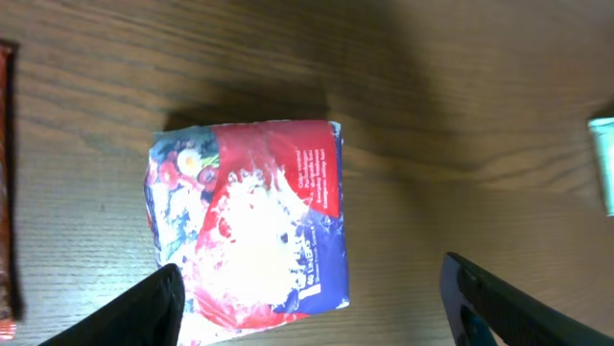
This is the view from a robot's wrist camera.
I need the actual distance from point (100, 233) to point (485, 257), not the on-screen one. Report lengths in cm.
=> I'd say 35.7 centimetres.
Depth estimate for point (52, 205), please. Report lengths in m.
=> About 0.198 metres.
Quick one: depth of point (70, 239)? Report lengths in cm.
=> About 20.2 centimetres from the camera.
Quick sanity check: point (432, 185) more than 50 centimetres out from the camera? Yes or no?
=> No
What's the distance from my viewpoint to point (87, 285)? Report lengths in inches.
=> I'd estimate 8.2 inches.
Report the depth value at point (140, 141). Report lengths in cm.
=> The depth is 21.2 centimetres.
